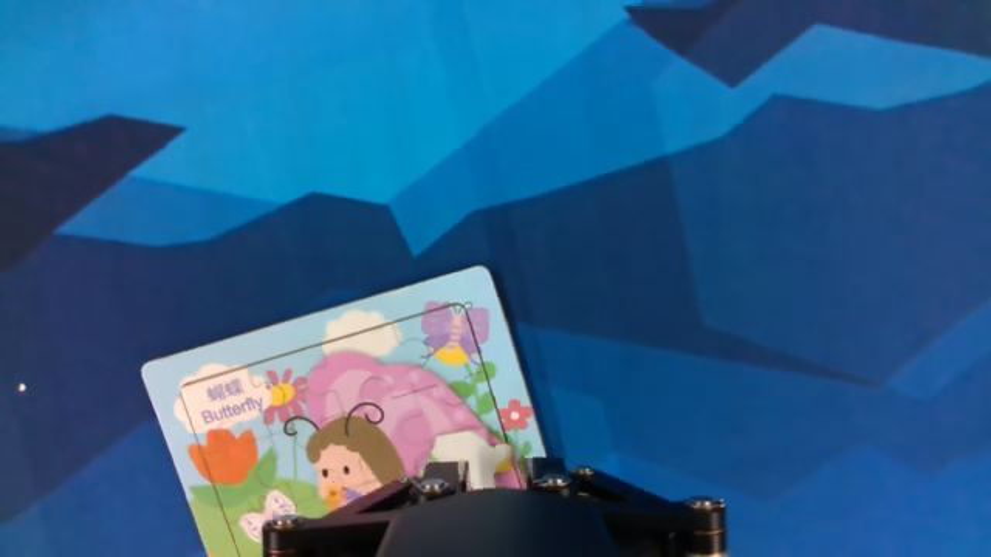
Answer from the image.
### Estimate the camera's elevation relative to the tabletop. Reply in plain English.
The camera is at 11.2in.

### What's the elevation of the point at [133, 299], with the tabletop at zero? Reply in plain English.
It's 0.0in up.

